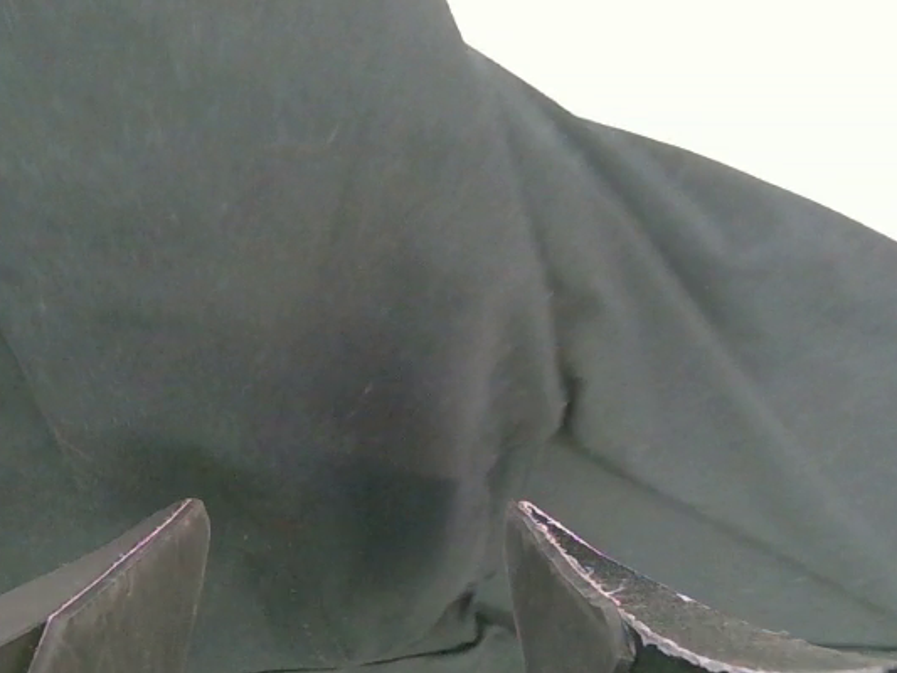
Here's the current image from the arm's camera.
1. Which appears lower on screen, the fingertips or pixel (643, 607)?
Pixel (643, 607).
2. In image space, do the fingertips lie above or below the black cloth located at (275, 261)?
Below.
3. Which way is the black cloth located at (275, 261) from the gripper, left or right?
Left.
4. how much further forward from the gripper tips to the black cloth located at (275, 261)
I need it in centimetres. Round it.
7 centimetres.
